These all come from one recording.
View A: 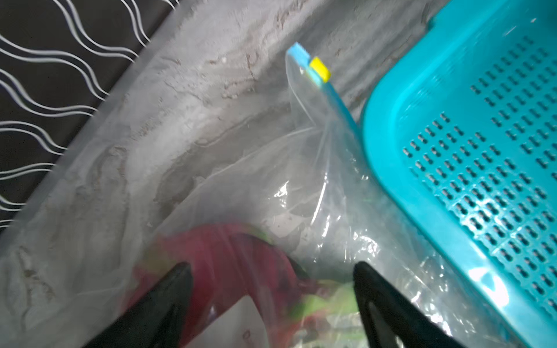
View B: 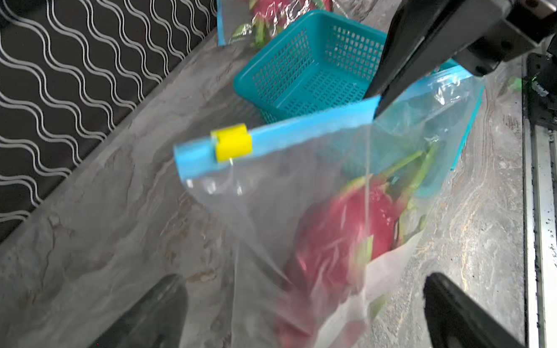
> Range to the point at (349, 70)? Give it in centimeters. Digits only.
56.7
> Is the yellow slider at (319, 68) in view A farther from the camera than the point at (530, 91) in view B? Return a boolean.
false
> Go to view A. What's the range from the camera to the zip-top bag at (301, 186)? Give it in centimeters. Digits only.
18.6
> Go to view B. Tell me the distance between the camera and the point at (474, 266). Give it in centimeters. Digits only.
38.6
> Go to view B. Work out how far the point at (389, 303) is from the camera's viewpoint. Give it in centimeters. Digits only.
38.2
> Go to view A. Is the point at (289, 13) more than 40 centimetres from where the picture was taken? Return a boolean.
false
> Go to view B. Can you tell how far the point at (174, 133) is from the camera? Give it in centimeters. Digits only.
54.9
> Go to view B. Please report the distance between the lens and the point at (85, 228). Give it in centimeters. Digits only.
48.2
